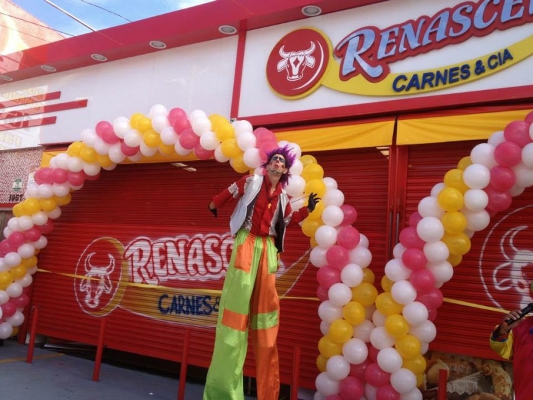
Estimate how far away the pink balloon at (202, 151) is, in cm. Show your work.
Endpoints: (194, 148), (212, 157)
True size ≈ 22.3 cm
Size in pixels = √((212 − 194)² + (157 − 148)²) = 20 px
Focal length ≈ 460 px
Distance from the camera = focal length × true size ÷ size in pixels = 460 × 22.3 ÷ 20 = 512.9 cm
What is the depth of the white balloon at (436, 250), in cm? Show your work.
Endpoints: (423, 252), (449, 252)
True size ≈ 20.9 cm
Size in pixels = 449 − 423 = 26 px
Distance from the camera = focal length × true size ÷ size in pixels = 460 × 20.9 ÷ 26 = 369.8 cm
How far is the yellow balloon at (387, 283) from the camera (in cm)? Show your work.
Endpoints: (386, 275), (386, 292)
True size ≈ 14.7 cm
Size in pixels = 292 − 275 = 17 px
Distance from the camera = focal length × true size ÷ size in pixels = 460 × 14.7 ÷ 17 = 397.8 cm
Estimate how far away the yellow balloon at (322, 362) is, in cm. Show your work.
Endpoints: (322, 355), (319, 371)
True size ≈ 15.1 cm
Size in pixels = √((322 − 319)² + (371 − 355)²) = 16 px
Distance from the camera = focal length × true size ÷ size in pixels = 460 × 15.1 ÷ 16 = 434.1 cm
